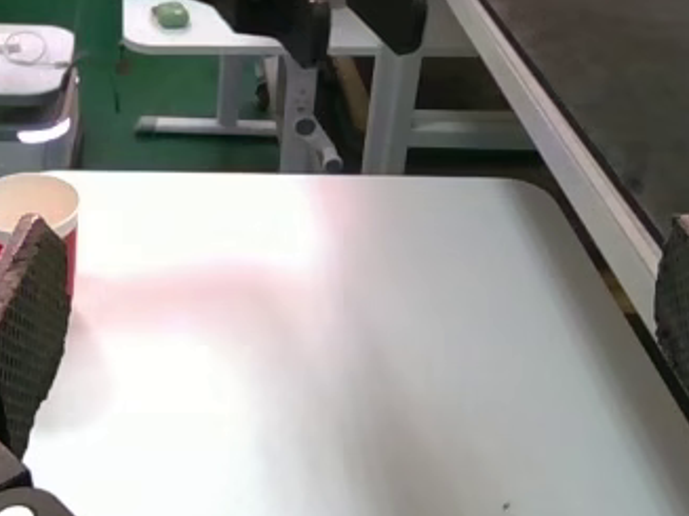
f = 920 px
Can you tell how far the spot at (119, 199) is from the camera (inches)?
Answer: 37.1 in
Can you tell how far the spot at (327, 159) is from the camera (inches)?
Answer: 63.2 in
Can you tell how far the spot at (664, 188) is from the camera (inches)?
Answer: 24.0 in
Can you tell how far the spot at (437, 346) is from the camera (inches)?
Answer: 32.0 in
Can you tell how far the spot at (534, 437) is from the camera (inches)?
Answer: 29.0 in
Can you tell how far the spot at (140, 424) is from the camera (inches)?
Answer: 27.7 in
